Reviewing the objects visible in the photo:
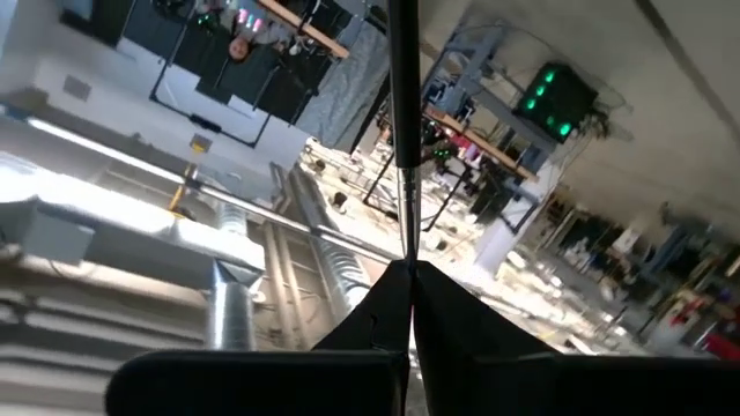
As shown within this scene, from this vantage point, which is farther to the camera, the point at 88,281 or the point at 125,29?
the point at 125,29

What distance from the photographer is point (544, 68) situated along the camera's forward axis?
117.60 inches

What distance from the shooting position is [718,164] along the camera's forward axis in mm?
2849

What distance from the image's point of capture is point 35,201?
2.275 metres

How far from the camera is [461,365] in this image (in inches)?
2.42

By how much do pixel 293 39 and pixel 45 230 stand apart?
2.139 meters

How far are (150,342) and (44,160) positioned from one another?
1.825 m

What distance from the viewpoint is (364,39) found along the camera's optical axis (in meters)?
4.489

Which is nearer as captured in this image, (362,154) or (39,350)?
(39,350)

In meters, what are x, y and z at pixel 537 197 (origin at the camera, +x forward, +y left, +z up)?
(3.951, -1.731, 0.156)

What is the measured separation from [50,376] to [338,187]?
3612mm

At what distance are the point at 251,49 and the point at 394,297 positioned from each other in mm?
3924

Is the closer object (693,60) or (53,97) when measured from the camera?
(693,60)

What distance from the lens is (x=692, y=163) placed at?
3109mm

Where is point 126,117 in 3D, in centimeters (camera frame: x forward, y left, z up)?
(436.4, 290.7, 111.3)

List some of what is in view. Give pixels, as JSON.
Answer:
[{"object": "thin dark paintbrush", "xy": [402, 104]}]

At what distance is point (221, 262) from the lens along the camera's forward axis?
2.899 m

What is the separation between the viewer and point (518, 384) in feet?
0.142
